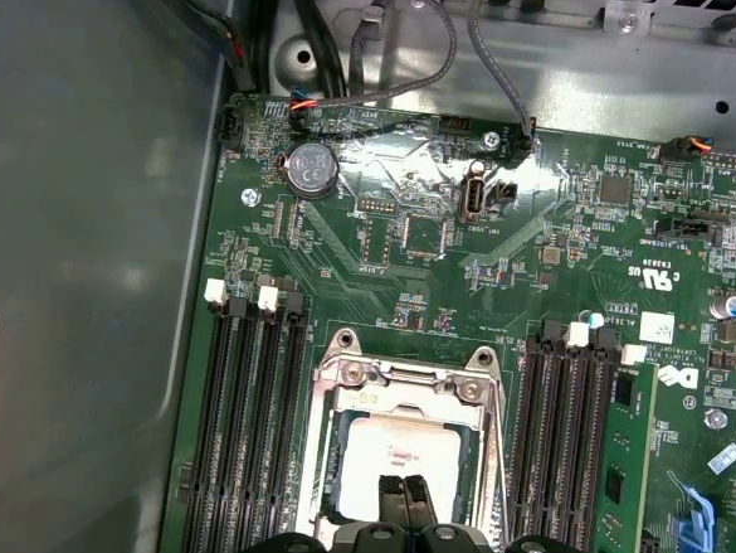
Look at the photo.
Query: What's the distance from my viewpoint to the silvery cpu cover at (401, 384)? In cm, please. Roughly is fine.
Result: That's 19 cm.
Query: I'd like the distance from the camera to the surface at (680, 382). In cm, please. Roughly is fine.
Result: 19 cm.
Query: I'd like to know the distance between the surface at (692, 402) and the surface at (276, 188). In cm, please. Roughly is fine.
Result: The distance is about 19 cm.
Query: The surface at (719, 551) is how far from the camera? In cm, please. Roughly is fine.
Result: It's 17 cm away.
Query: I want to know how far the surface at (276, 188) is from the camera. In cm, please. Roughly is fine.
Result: I'd say 20 cm.
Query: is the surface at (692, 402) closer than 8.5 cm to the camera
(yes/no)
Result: no
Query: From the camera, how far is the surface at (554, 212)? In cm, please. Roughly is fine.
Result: Roughly 20 cm.
